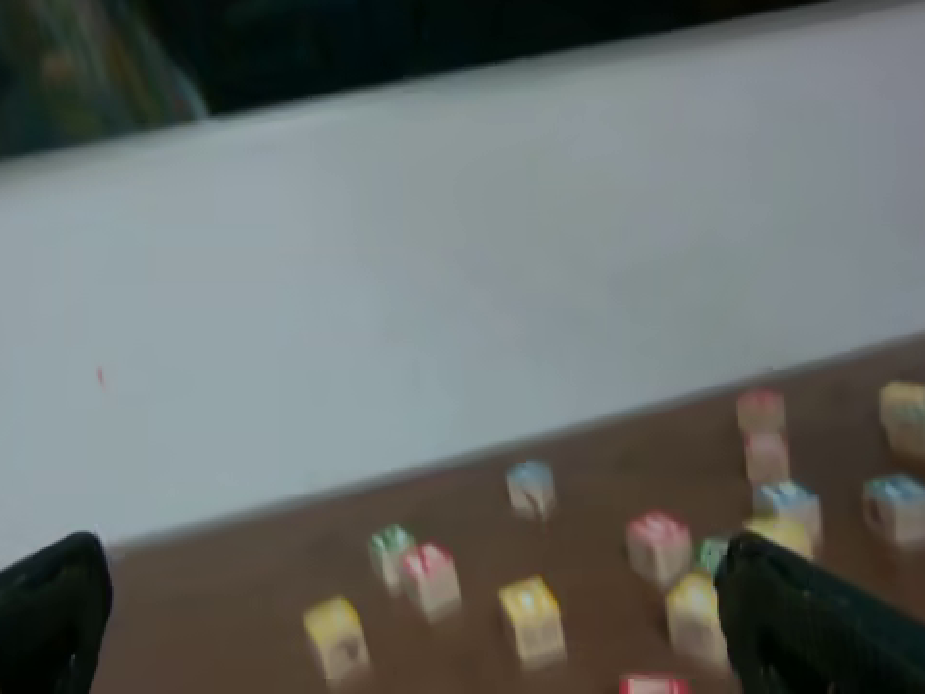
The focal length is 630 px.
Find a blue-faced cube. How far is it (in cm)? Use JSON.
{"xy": [900, 502], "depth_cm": 40.3}
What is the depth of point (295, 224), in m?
0.595
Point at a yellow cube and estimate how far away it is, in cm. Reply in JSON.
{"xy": [332, 619], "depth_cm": 40.5}
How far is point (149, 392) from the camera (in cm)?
60.8
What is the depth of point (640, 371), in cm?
68.5
